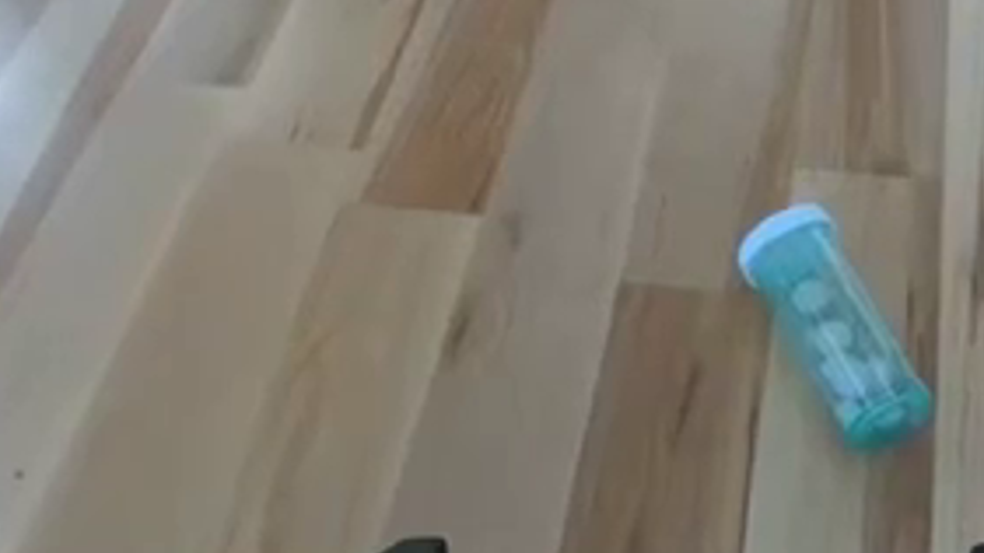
### Compared with the spot now at the image centre, does the smooth teal cylinder located at (x=842, y=341) slip out of the picture earlier or later when the camera turns left?
earlier

### Is the smooth teal cylinder located at (x=842, y=341) less or more of a hazard to an arm working on the right side of the view than to one on the left?
more

